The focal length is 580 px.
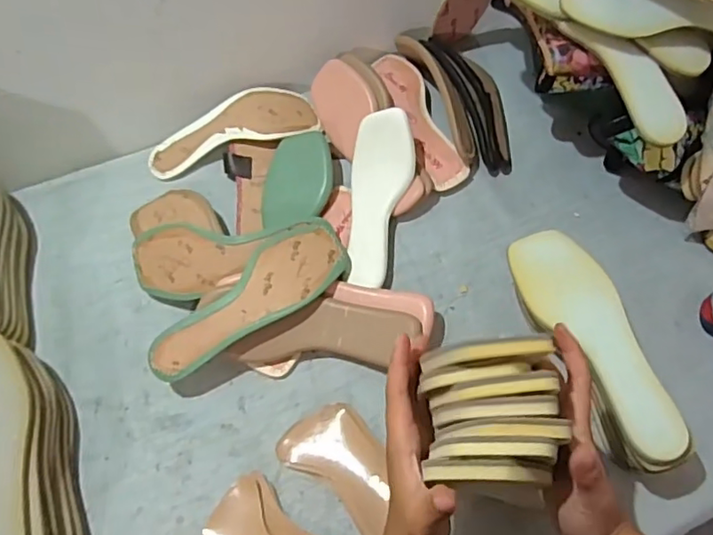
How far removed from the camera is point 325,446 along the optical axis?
1.906 ft

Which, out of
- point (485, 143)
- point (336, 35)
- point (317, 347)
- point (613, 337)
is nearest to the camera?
point (613, 337)

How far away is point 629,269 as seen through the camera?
0.641 m

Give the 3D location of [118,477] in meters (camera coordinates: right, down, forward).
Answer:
(-0.231, 0.208, 0.633)

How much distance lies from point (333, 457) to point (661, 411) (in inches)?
12.01

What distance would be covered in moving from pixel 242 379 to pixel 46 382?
7.44 inches

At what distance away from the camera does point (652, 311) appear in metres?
0.615

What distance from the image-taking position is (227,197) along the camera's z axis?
771 millimetres

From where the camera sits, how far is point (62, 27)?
26.83 inches

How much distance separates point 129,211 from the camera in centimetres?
79.2

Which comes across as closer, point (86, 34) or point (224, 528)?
point (224, 528)

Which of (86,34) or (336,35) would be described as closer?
(86,34)

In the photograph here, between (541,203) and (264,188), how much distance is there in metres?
0.349

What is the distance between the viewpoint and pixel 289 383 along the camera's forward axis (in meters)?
0.646

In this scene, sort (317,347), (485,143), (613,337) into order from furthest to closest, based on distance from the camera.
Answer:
(485,143) → (317,347) → (613,337)

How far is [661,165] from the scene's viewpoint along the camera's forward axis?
584 mm

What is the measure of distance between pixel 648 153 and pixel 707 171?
0.225ft

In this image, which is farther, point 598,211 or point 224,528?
point 598,211

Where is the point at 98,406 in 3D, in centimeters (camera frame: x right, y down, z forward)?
(-27.0, 14.7, 68.1)

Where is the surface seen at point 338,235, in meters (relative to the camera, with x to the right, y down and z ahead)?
(-0.017, -0.040, 0.711)

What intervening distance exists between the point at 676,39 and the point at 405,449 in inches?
19.06

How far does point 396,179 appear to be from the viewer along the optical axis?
2.287 ft

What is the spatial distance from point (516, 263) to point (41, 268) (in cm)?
57.9
